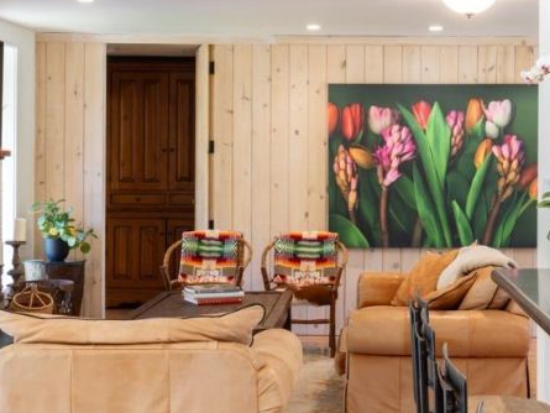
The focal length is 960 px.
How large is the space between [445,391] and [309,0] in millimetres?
5004

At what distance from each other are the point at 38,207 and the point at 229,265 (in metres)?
1.80

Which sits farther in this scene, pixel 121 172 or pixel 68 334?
pixel 121 172

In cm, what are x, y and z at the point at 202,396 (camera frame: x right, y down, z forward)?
(-27, 71, 369)

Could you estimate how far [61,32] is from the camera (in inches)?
320

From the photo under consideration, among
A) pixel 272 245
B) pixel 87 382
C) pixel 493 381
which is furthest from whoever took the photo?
pixel 272 245

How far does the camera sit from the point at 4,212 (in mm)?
7732

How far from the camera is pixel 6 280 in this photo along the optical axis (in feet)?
23.3

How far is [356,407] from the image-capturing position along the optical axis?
509cm

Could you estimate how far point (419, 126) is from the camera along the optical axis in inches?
314

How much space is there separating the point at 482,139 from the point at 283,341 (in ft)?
13.9

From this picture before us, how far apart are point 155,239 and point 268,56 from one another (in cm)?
231

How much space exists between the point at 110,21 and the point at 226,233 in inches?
73.6

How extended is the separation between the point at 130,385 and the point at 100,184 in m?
4.61

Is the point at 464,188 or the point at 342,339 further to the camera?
the point at 464,188

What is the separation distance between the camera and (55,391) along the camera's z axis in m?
3.73

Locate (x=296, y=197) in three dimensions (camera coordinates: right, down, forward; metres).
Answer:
(0.19, -0.08, 8.19)

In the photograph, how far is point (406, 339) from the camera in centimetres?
497

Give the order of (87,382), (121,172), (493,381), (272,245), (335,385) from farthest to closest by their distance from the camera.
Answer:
(121,172) → (272,245) → (335,385) → (493,381) → (87,382)

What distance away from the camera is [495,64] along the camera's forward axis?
7996 millimetres

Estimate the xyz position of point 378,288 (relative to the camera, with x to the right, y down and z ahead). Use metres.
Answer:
(0.64, 0.50, 5.90)

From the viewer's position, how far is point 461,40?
26.3ft
